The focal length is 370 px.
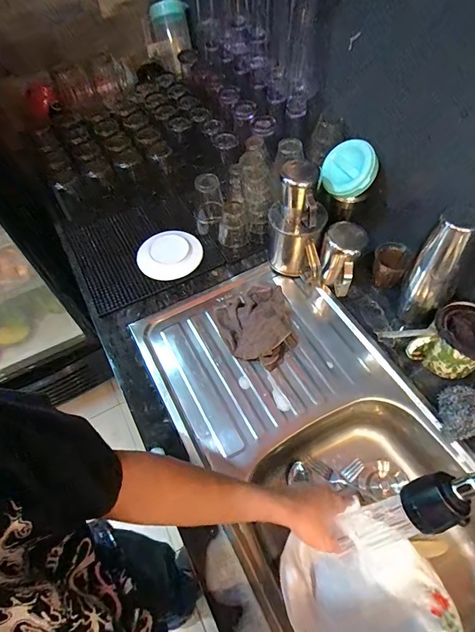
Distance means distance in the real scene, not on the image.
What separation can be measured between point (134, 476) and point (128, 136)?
0.87 metres

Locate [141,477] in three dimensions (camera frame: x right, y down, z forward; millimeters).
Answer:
(-111, 186, 427)

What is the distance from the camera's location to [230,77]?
97.5 centimetres

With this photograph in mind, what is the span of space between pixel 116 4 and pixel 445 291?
133.0 centimetres

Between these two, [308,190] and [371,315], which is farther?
[371,315]

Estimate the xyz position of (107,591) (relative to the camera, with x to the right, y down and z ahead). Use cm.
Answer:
(-13.2, 27.8, 37.3)

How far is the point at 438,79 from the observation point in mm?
591

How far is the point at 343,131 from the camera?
730 millimetres

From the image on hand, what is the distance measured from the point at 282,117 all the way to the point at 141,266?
18.14 inches

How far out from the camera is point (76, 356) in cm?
136.2

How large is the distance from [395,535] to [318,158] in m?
0.68

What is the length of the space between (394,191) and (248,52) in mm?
495

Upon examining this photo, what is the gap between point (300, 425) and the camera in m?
0.63

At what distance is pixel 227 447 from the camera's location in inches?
24.06

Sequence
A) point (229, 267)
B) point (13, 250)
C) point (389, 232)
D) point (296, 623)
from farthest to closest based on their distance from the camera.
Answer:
point (13, 250) → point (229, 267) → point (389, 232) → point (296, 623)

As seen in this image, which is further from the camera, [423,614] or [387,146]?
[387,146]

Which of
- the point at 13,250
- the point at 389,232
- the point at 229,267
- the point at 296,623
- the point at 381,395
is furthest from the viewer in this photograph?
the point at 13,250

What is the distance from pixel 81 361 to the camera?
137.5 cm

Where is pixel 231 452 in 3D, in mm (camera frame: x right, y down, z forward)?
(-11, 224, 605)

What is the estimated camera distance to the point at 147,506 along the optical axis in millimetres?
425

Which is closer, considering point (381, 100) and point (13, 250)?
point (381, 100)

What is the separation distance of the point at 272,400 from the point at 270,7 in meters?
0.78

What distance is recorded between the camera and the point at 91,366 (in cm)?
141.7
